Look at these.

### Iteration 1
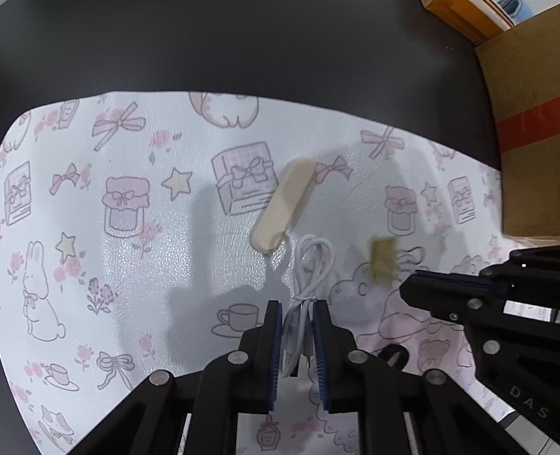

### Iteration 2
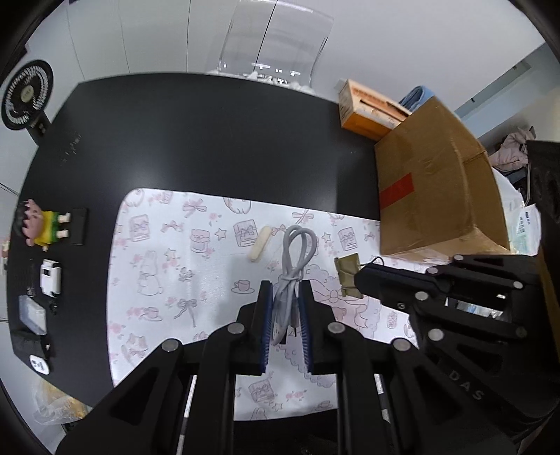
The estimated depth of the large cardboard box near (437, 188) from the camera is 11.2 inches.
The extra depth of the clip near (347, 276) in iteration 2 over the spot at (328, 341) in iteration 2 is 2.9 inches.
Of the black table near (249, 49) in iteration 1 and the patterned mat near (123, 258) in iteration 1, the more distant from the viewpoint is the black table.
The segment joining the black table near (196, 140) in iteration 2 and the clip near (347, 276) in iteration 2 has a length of 14.2 inches.
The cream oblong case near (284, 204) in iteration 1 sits 6.0 inches from the camera.
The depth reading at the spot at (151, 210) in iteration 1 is 5.4 inches.
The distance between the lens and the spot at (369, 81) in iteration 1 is 6.9 inches.
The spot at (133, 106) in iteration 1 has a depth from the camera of 5.4 inches.
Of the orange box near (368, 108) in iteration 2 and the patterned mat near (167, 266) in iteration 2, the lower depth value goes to the patterned mat.
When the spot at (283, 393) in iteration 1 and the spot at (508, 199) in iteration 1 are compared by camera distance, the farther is the spot at (508, 199) in iteration 1.
